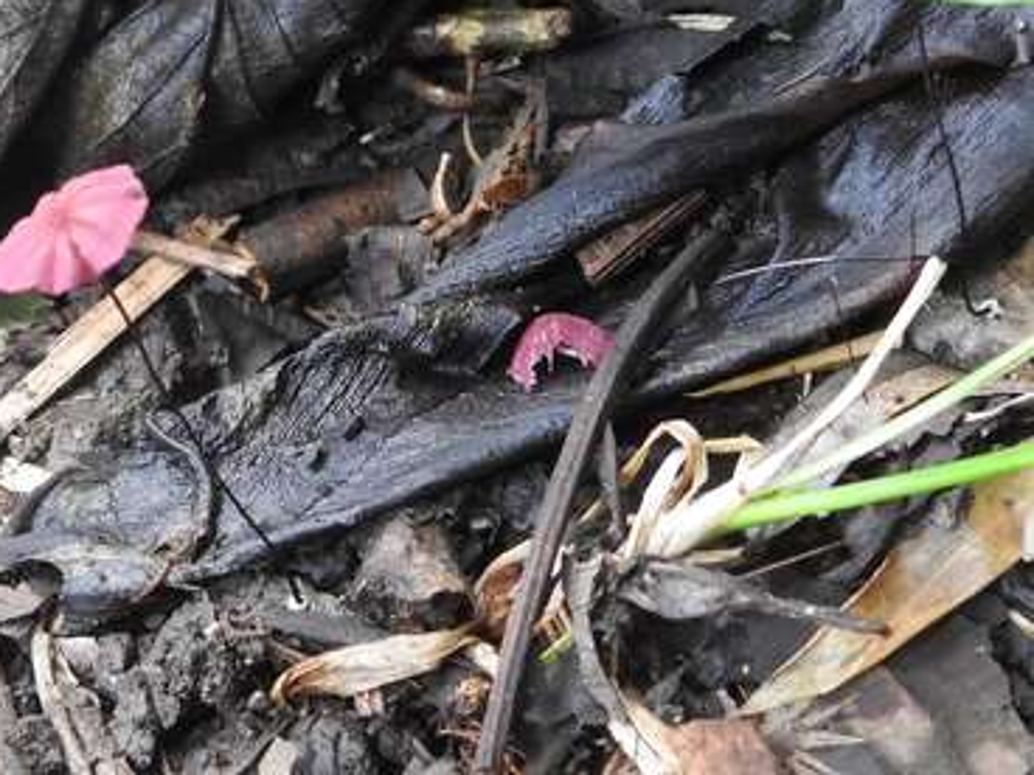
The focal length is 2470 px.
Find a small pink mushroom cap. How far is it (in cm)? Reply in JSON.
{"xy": [68, 237], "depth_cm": 18.0}
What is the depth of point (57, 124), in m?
0.231
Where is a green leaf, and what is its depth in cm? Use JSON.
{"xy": [1, 321], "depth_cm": 23.3}
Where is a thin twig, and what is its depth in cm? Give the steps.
Position in the image: (195, 254)
Edges: (133, 240), (254, 270)
Span in pixels = sqrt((254 - 133)^2 + (270 - 240)^2) = 125 px
Physical span ≈ 1.1 cm
Depth = focal length * physical span / span in pixels = 2470 * 1.1 / 125 = 21.7 cm
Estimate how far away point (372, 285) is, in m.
0.223
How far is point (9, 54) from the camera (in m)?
0.225
